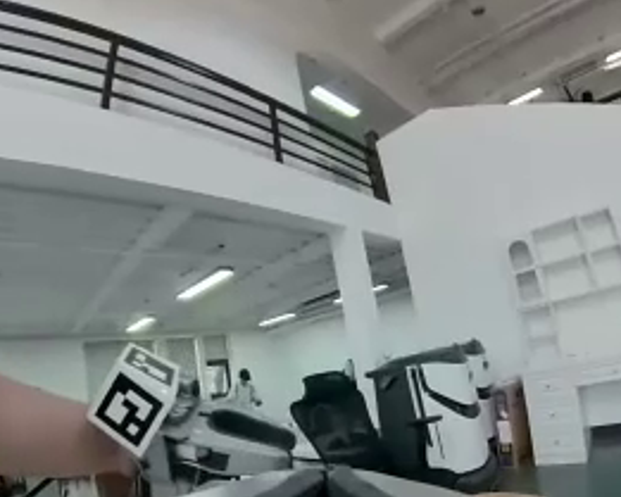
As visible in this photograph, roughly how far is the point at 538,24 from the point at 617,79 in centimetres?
230.7

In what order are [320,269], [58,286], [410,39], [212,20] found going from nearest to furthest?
[212,20] → [58,286] → [320,269] → [410,39]

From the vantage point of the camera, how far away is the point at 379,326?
316.2 centimetres

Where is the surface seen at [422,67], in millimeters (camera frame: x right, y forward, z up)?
(2057, 6352, 3452)

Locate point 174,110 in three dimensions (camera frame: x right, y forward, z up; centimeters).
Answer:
(-106.0, 270.8, 109.5)

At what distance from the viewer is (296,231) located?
3.971 m

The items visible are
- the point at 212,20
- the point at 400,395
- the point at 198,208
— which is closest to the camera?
the point at 400,395

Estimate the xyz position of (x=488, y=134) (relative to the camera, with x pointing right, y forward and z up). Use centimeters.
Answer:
(173.8, 328.7, 116.2)

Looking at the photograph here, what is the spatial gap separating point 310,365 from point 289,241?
10.510ft

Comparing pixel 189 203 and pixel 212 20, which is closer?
pixel 189 203

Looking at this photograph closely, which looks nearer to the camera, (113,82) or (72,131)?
(72,131)

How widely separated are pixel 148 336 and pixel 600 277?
6.746 m

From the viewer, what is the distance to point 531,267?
8.948 ft

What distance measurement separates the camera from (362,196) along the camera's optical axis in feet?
11.802

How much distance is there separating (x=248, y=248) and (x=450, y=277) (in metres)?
2.223

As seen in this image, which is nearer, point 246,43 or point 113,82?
point 113,82

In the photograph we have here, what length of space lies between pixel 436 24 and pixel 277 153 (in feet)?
14.489

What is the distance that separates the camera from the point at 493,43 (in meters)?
5.703

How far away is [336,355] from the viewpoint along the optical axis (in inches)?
253.55

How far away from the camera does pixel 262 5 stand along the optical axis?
390.1cm

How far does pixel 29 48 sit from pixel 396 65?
5.468 meters

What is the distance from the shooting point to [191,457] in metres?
0.288

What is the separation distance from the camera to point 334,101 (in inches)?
235.88
